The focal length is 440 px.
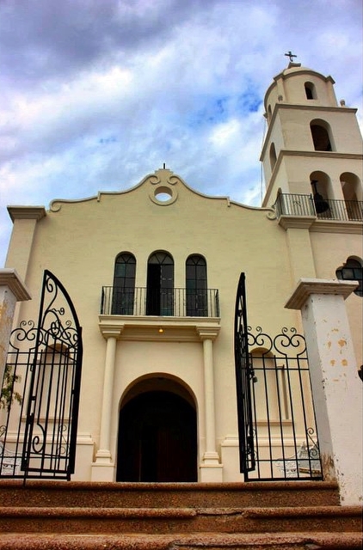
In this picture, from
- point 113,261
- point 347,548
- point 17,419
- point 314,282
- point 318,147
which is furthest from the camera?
point 318,147

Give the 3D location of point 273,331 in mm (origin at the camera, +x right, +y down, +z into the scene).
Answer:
(2713, 1669, 12961)

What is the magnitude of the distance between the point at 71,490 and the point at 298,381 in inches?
375

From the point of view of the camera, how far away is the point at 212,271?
13.9 metres

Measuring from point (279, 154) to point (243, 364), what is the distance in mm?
12779

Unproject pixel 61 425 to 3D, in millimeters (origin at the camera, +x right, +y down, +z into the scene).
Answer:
(-1377, 1733, 5023)

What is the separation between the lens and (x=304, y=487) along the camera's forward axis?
4133 millimetres

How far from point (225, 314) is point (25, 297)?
8.51 m

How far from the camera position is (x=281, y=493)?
417cm

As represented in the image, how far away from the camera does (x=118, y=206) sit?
14.9m

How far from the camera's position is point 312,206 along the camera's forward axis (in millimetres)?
15383

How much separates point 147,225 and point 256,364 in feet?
18.8

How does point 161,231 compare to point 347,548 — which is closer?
point 347,548

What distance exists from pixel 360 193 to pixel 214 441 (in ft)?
35.5

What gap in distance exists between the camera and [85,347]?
12453mm

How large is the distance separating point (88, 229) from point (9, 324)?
9.68 m

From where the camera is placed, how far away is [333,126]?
18109mm

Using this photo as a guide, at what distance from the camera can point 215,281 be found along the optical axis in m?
13.7

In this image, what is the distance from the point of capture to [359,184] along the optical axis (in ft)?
54.7

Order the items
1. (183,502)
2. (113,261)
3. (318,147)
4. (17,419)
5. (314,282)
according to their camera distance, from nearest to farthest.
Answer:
(183,502), (314,282), (17,419), (113,261), (318,147)

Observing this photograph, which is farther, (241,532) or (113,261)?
(113,261)

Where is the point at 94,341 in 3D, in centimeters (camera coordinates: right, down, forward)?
(-251, 192, 1259)

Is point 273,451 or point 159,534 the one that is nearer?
point 159,534
